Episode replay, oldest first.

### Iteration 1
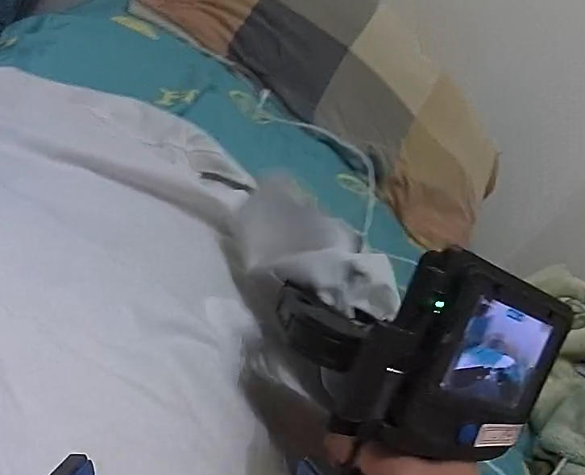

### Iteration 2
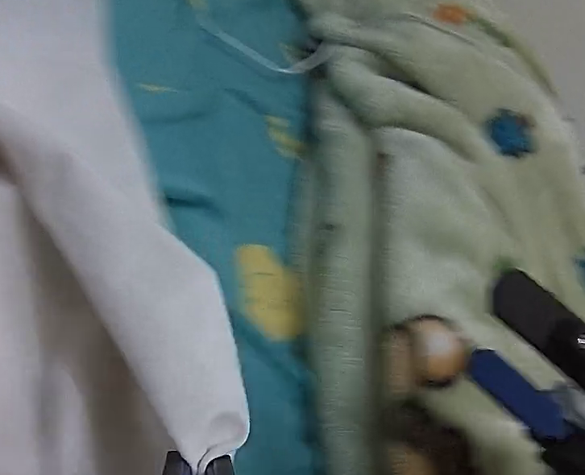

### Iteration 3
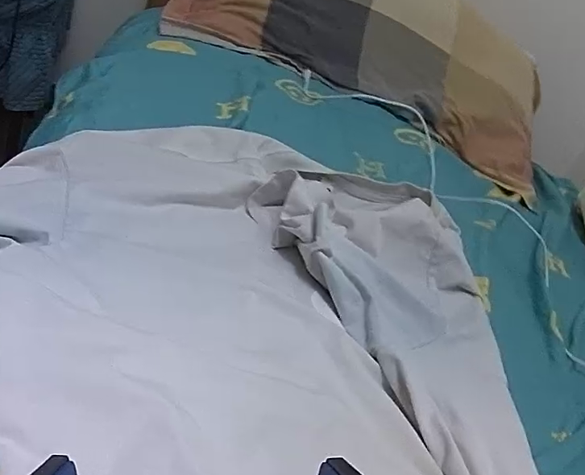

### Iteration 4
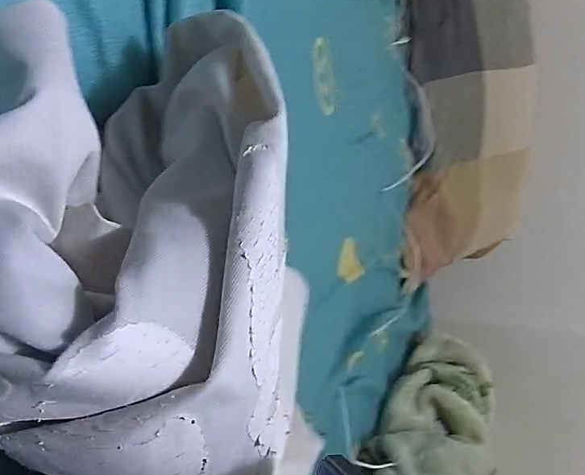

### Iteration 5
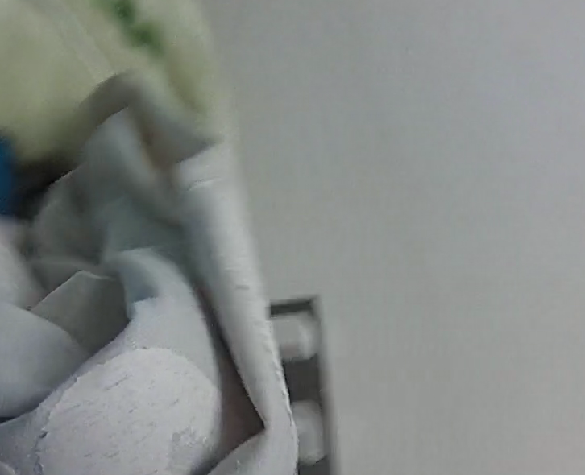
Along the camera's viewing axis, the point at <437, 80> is 66 cm out.
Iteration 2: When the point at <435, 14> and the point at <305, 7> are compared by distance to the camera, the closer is the point at <435, 14>.
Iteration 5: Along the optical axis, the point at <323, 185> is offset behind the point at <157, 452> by 53 cm.
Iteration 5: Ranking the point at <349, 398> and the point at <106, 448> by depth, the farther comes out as the point at <349, 398>.
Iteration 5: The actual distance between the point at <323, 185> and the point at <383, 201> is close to 6 cm.
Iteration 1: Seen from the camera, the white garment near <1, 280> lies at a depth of 27 cm.
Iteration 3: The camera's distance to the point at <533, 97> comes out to 121 cm.
